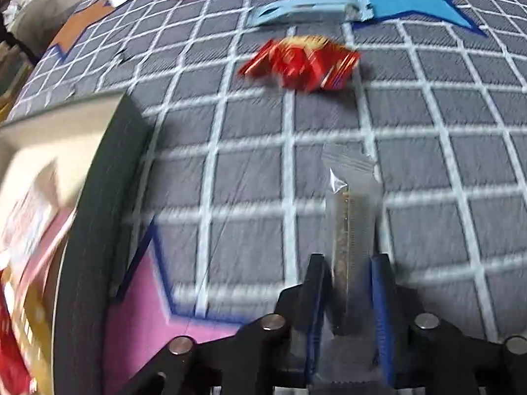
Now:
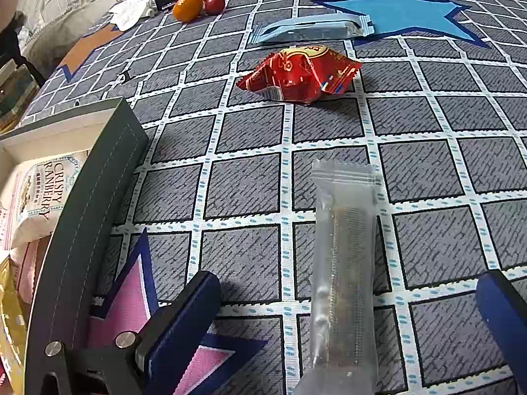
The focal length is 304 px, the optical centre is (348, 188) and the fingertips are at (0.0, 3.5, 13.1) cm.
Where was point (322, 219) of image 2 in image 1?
[332, 204]
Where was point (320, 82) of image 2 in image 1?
[320, 75]
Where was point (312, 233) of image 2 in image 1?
[314, 221]
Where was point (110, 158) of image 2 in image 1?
[116, 152]
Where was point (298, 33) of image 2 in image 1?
[296, 16]
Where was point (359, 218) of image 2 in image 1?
[364, 204]
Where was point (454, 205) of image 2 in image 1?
[442, 200]
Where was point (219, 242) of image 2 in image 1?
[226, 232]
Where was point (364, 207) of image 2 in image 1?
[368, 193]
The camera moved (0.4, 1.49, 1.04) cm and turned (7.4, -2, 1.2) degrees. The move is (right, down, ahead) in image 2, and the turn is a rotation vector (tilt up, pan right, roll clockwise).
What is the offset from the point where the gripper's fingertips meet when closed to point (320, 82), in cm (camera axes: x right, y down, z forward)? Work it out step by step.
Same point in image 1: (320, 75)
Lens distortion: small
Without the rotation = (320, 75) rotated by (-7.4, 2, -1.2) degrees = (330, 119)
Disparity in y = 119 - 82 = 37 px
Pixels from centre = 119 - 188 = -69 px
Depth = (focal length * move down - pixels from centre * move ahead) / disparity = (304 * 1.49 - (-69) * 1.04) / 37 = (452.96 - (-71.76)) / 37 = 524.72 / 37 = 14.2 cm
Right of the camera ≈ -1.3 cm
Down from the camera ≈ -5.2 cm
Offset = (right, down, depth) - fingertips = (-1.3, -5.2, 14.2) - (0.0, 3.5, 13.1) = (-1.3, -8.7, 1.1) cm
Between the fingers? no
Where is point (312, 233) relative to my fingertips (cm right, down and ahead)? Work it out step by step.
Same point in image 1: (314, 221)
Lens distortion: small
Without the rotation = (314, 221) rotated by (-7.4, 2, -1.2) degrees = (325, 262)
Disparity in y = 262 - 233 = 29 px
Pixels from centre = 262 - 188 = 74 px
Depth = (focal length * move down - pixels from centre * move ahead) / disparity = (304 * 1.49 - 74 * 1.04) / 29 = (452.96 - 76.96) / 29 = 376 / 29 = 13.0 cm
Right of the camera = (x - centre x) * depth / focal length = (312 - 348) * 13.0 / 304 = -1.5 cm
Down from the camera = (y - centre y) * depth / focal length = (233 - 188) * 13.0 / 304 = 1.9 cm
Offset = (right, down, depth) - fingertips = (-1.5, 1.9, 13.0) - (0.0, 3.5, 13.1) = (-1.5, -1.6, -0.1) cm
Between the fingers? maybe
